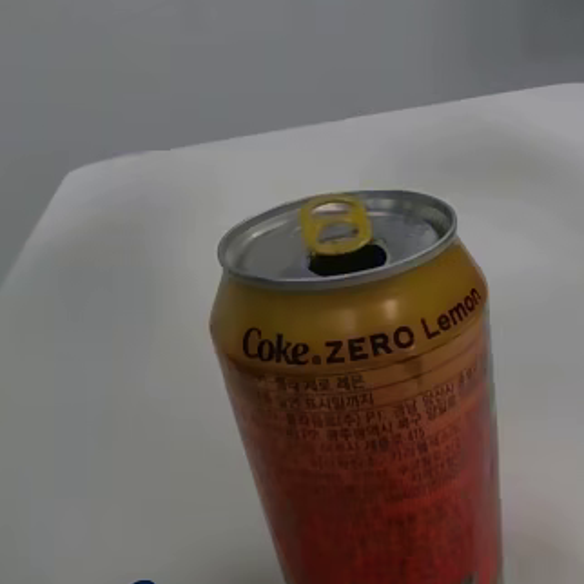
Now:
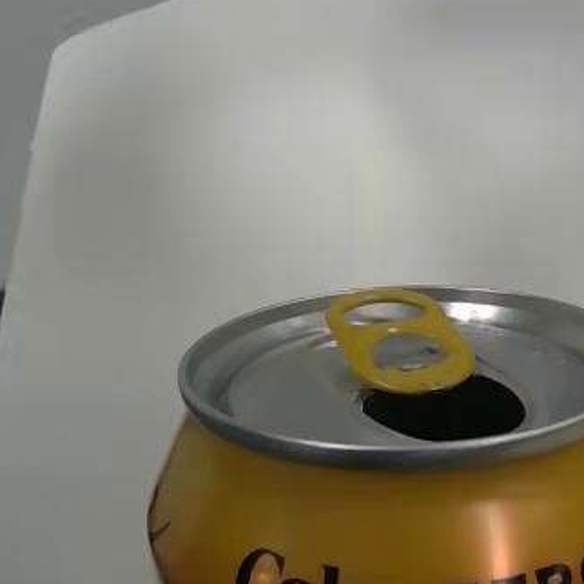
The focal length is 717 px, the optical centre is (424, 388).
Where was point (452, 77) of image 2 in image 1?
hidden
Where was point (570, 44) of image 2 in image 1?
[551, 199]
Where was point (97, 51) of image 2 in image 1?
[112, 171]
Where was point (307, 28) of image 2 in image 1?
[312, 171]
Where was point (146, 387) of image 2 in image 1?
[102, 423]
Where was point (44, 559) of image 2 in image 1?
out of view
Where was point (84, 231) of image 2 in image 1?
[67, 296]
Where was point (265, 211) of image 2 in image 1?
hidden
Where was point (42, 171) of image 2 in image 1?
[37, 249]
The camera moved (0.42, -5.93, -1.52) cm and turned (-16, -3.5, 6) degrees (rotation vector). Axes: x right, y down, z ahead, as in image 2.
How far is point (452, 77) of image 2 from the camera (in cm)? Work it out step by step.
In image 1: hidden, so can't triangulate
Depth by eye ≈ 48.6 cm
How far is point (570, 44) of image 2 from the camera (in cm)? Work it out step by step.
In image 1: (551, 199)
Lens distortion: small
Corrected for the turn = (551, 199) rotated by (16, 3.5, -6) degrees = (581, -60)
Shift in y = -60 − 44 = -104 px
Pixels from centre = -60 − 388 = -448 px
Depth = (focal length × move down − pixels from centre × move ahead) ÷ shift = (717 × (-5.93) − (-448) × (-1.52)) ÷ (-104) = (-4251.81 − 680.96) ÷ (-104) = -4932.77 ÷ (-104) = 47.4 cm
